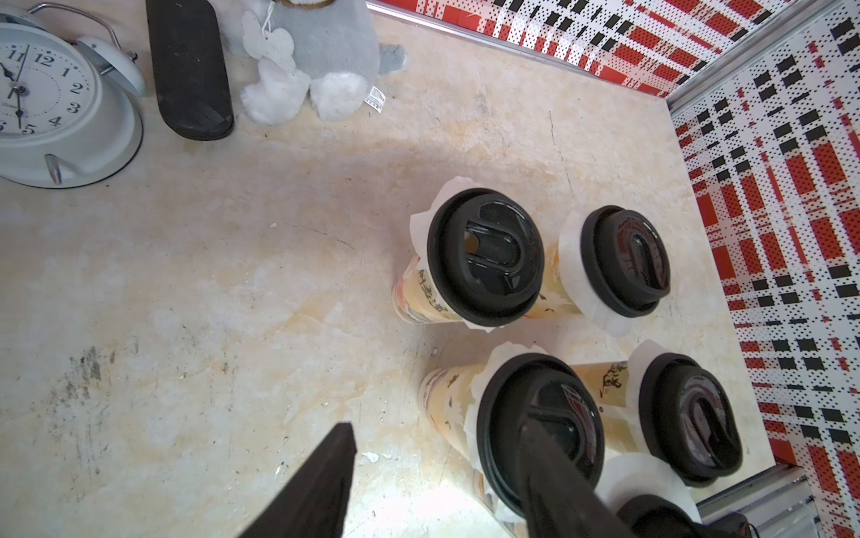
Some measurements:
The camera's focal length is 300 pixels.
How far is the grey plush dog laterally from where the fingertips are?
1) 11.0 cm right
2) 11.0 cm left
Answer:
2
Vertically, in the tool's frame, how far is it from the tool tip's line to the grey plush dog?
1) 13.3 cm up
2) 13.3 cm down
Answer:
1
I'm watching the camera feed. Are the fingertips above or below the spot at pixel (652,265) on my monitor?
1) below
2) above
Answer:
1
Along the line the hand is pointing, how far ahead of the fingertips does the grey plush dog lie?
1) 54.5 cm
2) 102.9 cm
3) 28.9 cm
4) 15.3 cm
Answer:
3
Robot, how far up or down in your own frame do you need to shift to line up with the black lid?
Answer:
0.5 cm up.
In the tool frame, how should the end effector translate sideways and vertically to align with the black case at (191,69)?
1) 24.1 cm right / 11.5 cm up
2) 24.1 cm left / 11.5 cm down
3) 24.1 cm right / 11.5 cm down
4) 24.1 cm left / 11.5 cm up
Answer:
4
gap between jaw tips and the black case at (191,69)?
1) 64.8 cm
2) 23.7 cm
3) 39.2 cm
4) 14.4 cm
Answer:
3
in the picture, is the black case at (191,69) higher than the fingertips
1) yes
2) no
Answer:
1
